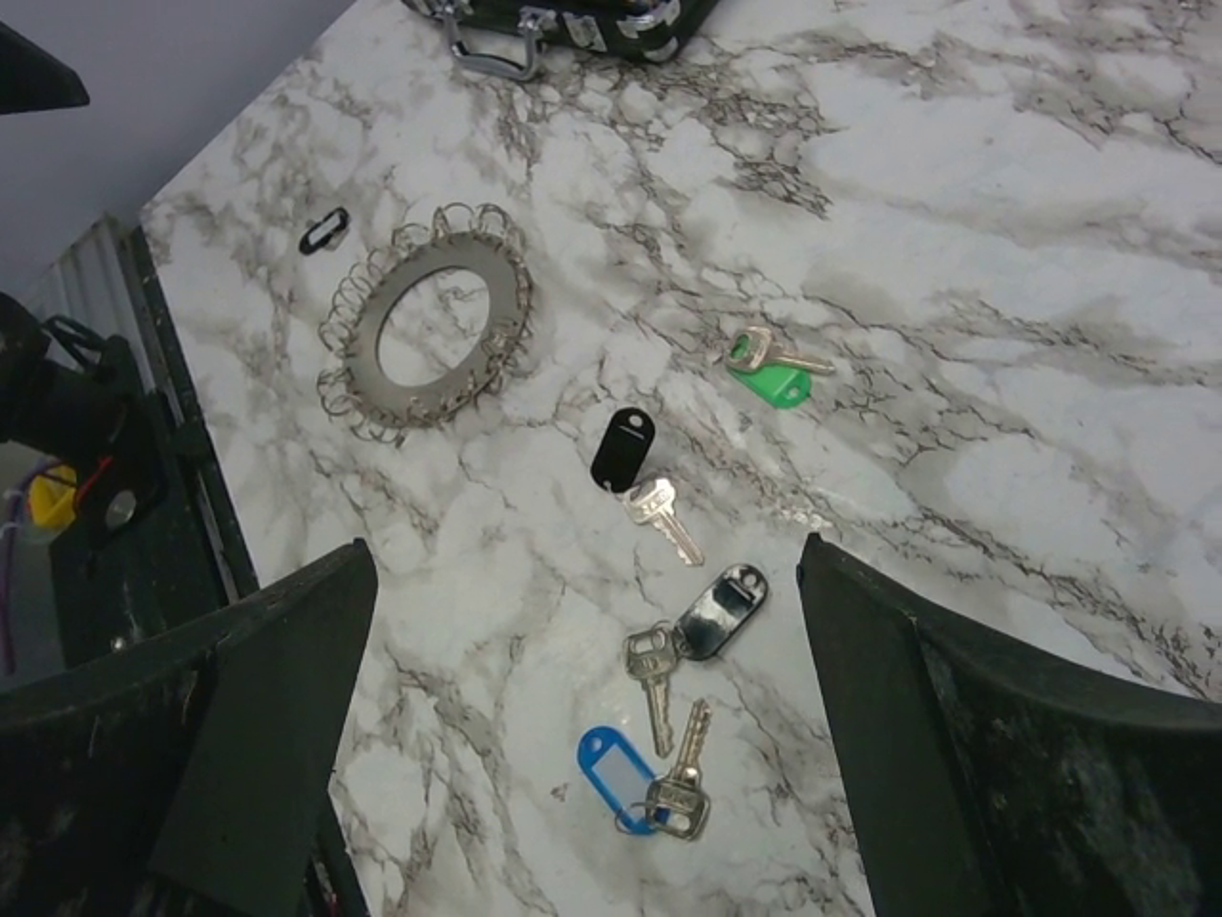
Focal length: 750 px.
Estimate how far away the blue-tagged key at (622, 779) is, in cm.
30.8
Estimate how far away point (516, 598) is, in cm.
36.8
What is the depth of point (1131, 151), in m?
0.325
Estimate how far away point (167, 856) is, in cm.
8.1
